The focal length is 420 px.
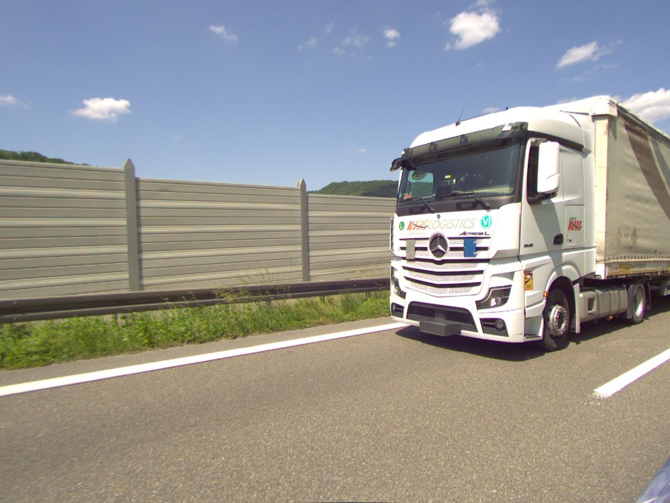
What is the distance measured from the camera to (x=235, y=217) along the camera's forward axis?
31.4 ft

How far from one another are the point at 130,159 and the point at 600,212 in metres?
8.74

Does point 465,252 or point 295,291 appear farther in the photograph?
point 295,291

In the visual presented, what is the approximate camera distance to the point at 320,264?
435 inches

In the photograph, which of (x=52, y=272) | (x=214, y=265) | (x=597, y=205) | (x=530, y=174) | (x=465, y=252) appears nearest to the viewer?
(x=530, y=174)

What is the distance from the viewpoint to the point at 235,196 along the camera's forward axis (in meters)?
9.58

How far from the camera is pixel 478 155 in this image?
768 cm

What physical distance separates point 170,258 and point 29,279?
7.68ft

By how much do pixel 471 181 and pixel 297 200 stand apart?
459 cm

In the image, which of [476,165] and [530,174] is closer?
[530,174]

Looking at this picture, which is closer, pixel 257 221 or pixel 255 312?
pixel 255 312

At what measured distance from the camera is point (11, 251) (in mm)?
7195

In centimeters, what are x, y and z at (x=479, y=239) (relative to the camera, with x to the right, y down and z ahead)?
(205, -17, 582)

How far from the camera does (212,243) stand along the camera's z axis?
927 cm

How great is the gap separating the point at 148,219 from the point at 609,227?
863cm

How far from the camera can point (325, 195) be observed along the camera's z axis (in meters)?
11.1

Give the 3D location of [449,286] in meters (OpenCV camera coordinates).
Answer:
(1.74, 0.51, 6.29)

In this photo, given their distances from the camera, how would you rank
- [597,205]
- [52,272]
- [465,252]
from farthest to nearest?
[52,272] → [597,205] → [465,252]

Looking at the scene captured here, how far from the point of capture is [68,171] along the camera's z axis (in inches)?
301

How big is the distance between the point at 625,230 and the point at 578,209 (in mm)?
1947

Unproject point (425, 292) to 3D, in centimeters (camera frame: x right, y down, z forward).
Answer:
(146, 64, 665)

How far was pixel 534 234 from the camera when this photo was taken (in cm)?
558

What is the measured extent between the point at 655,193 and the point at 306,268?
26.3ft
